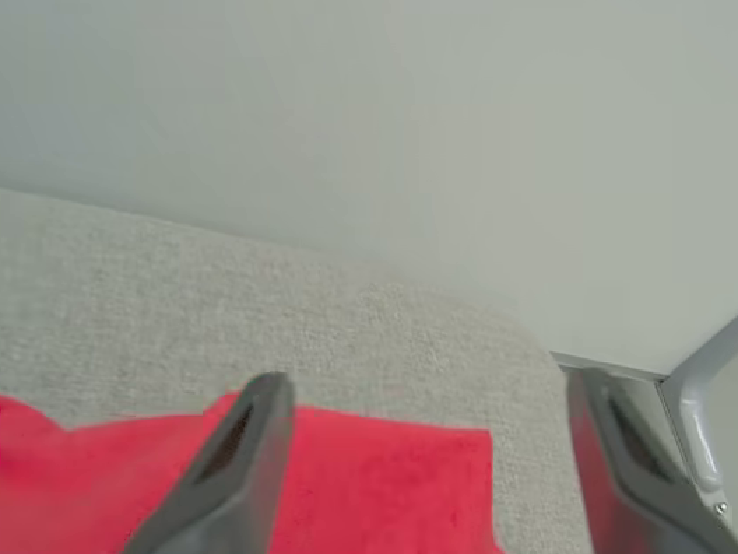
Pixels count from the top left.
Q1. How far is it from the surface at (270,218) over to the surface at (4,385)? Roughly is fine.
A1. ~42cm.

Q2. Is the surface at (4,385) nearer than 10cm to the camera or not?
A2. Nope.

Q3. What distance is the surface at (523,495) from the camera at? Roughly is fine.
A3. ~28cm.

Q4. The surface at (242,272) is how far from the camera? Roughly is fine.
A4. ~31cm.

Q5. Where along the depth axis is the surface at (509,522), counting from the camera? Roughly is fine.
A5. ~27cm.

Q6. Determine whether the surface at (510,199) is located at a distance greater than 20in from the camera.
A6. Yep.

